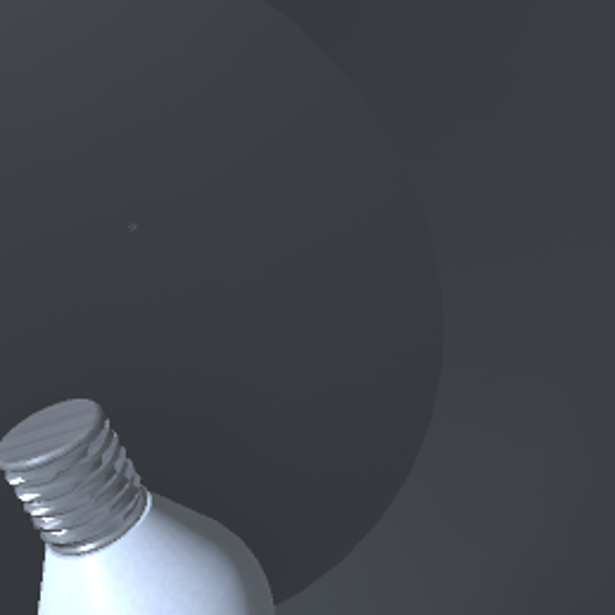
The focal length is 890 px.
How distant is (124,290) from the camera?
113mm

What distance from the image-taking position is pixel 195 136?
0.105 metres

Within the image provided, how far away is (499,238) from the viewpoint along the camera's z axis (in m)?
0.107

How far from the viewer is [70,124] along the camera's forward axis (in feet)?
0.343

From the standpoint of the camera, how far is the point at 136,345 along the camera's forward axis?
11.6cm

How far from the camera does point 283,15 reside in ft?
0.328

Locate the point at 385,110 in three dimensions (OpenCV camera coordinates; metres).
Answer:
(0.009, -0.022, 0.103)

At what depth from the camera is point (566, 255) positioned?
0.104m

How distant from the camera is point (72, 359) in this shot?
0.382ft
